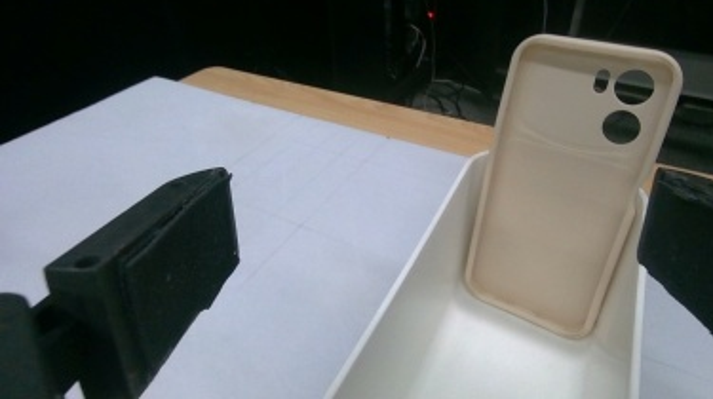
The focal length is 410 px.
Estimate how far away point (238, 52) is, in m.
1.546
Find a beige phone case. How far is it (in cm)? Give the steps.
Position in the image: (569, 166)
Edges: (491, 153), (639, 203)
Size in pixels = √((639 - 491)² + (203 - 153)²) = 156 px
Physical size ≈ 8.3 cm
Depth = focal length · physical size / size in pixels = 410 · 8.3 / 156 = 21.8 cm
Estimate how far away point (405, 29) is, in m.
1.958
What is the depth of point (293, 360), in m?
0.251
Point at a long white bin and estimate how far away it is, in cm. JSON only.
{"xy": [445, 346], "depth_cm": 25.1}
